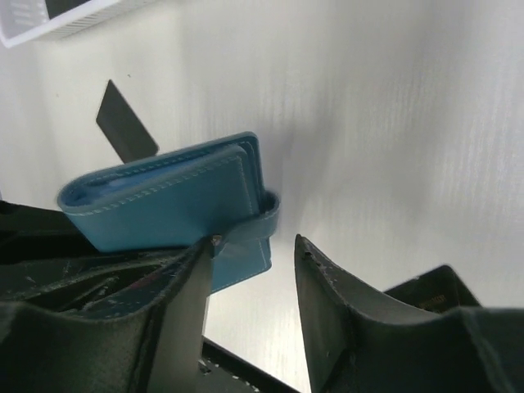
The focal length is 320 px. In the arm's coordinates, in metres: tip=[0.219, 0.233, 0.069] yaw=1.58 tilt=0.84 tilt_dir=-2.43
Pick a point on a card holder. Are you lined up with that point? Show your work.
Card holder: at (172, 200)
Going straight down, the gripper lands at: (261, 238)
Gap right in the image ≈ -0.016 m
Gap up in the image ≈ 0.024 m
Image right, in the arm's axes = (cos(yaw), sin(yaw)) = (cos(1.58), sin(1.58)) = (-0.009, 1.000)
Image up, in the arm's axes = (-sin(yaw), cos(yaw)) = (-1.000, -0.009)
Move = gap right × image right + gap up × image up = -0.016 × (-0.009, 1.000) + 0.024 × (-1.000, -0.009) = (-0.024, -0.016) m
Goal = tip + move = (0.219, 0.233) + (-0.024, -0.016) = (0.195, 0.217) m
Length of the move = √((-0.024)² + (-0.016)²) = 0.029 m
Lined up (within 0.02 m)? 0.029 ≥ 0.02, so no
